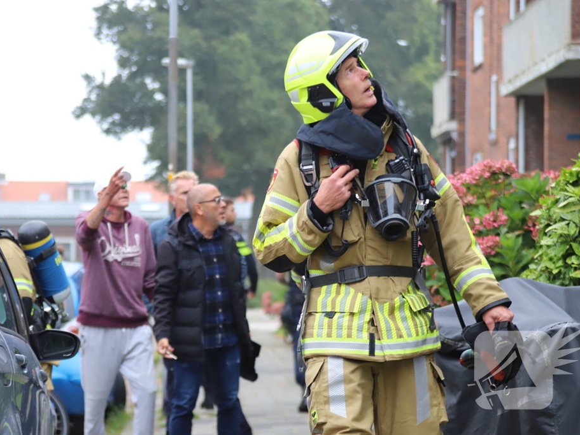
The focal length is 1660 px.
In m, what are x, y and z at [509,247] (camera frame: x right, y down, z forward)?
(1.41, 0.19, 10.65)

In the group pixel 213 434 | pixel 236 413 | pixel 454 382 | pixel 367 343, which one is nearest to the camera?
pixel 367 343

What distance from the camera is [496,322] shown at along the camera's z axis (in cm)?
635

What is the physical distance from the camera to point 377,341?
624cm

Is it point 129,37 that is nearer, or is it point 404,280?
point 404,280

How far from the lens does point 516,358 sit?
6.36 m

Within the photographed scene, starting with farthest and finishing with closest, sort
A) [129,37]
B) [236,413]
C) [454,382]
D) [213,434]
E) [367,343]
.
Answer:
[129,37] → [213,434] → [236,413] → [454,382] → [367,343]

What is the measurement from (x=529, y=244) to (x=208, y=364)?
2408mm

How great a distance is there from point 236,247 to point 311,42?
5546mm

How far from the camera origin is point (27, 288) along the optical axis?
32.3 ft

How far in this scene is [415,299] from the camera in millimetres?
6487

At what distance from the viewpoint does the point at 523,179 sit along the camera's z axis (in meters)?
11.4

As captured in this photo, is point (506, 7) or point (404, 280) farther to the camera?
point (506, 7)

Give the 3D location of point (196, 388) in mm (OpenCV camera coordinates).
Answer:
(-648, 1182, 11491)

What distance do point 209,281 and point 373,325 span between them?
217 inches

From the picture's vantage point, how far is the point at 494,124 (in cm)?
4285

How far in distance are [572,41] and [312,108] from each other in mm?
20475

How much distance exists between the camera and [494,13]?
41294mm

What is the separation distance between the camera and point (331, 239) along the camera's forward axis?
652 cm

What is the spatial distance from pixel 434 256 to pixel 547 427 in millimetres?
865

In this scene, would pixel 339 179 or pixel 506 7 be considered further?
pixel 506 7

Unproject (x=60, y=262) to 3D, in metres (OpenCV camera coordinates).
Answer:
(-1.49, 0.29, 10.80)

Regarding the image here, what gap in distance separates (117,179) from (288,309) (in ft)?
29.1
